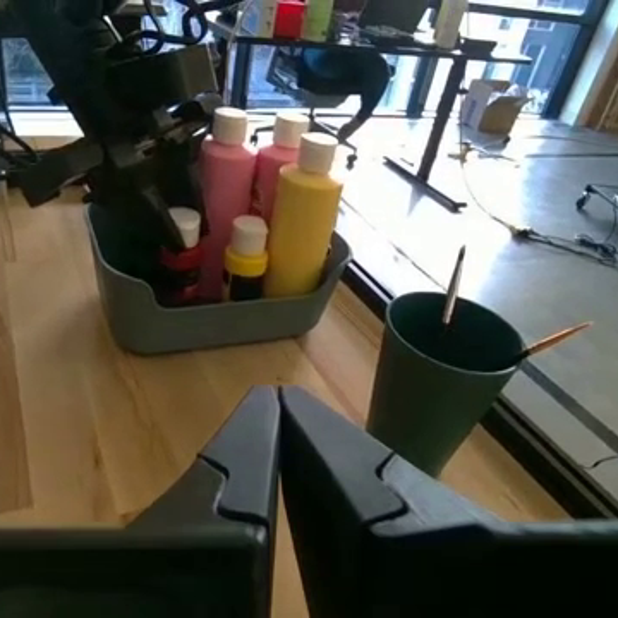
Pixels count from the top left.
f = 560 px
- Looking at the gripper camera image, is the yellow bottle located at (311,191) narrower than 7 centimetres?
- Yes.
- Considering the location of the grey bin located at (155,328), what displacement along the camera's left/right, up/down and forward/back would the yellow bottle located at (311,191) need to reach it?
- Left by 11.5 centimetres, down by 10.1 centimetres and forward by 0.7 centimetres.
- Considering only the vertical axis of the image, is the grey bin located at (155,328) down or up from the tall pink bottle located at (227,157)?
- Down.
